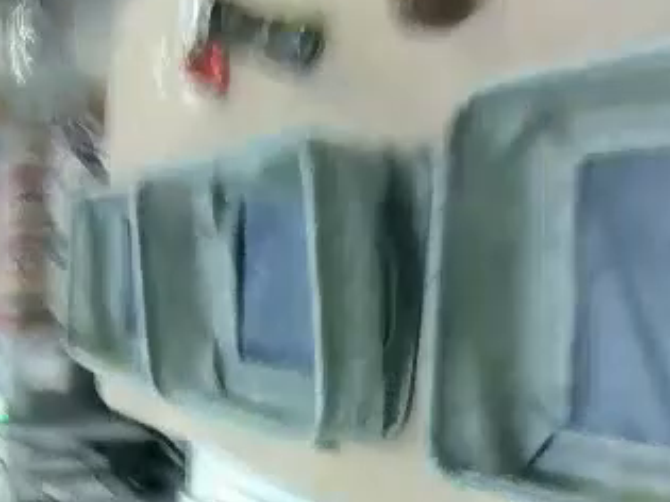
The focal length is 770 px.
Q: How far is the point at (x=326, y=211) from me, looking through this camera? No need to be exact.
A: 0.51 m
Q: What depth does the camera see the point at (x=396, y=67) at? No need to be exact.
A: 0.60 m
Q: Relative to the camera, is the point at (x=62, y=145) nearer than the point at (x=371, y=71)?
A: No
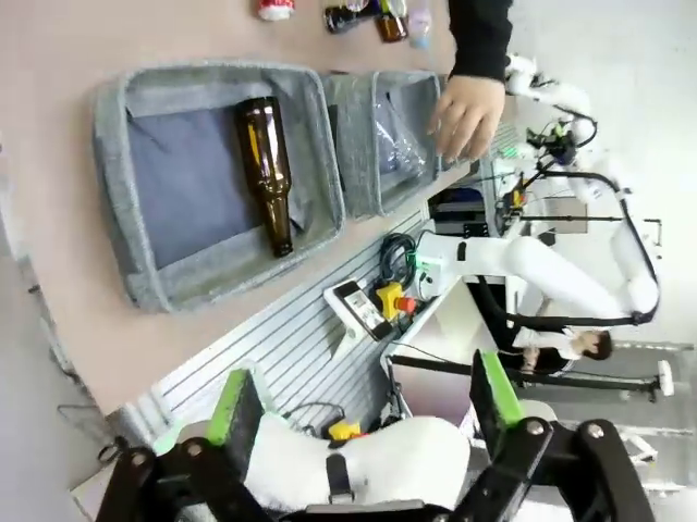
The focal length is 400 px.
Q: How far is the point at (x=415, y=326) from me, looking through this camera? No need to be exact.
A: 1.11 m
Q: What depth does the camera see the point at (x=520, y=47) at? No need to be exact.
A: 2.92 m
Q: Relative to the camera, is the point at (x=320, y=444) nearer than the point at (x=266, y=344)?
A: Yes
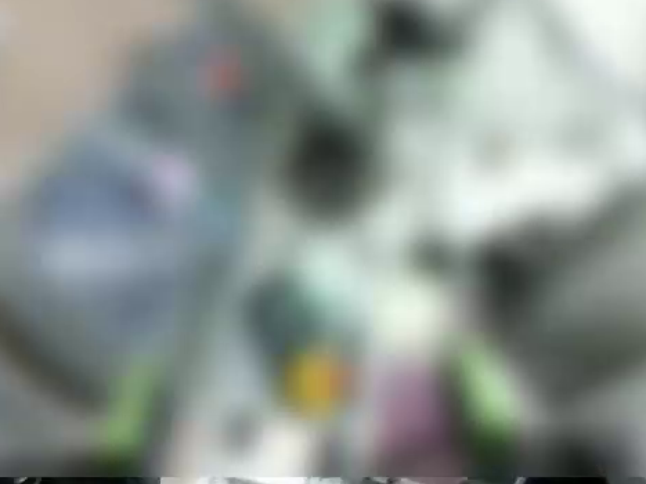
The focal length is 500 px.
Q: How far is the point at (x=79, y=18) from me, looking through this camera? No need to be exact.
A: 0.59 m
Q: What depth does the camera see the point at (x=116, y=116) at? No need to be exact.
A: 0.50 m
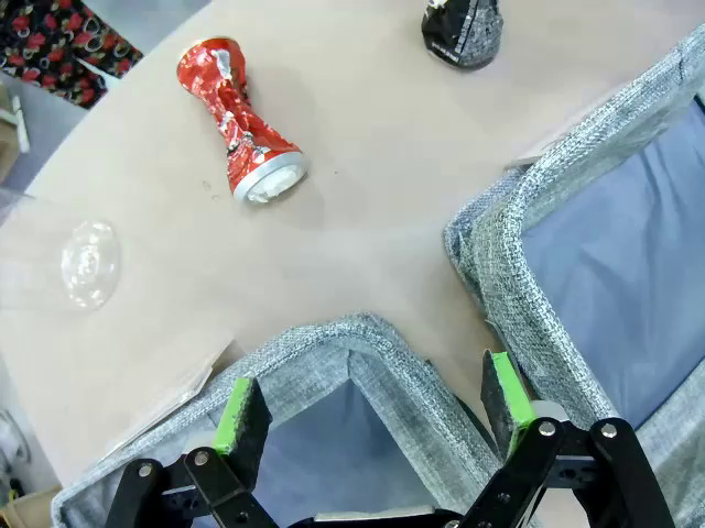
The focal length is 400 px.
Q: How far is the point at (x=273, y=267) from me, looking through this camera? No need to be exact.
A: 0.26 m
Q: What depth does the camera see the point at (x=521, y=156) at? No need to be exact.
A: 0.24 m
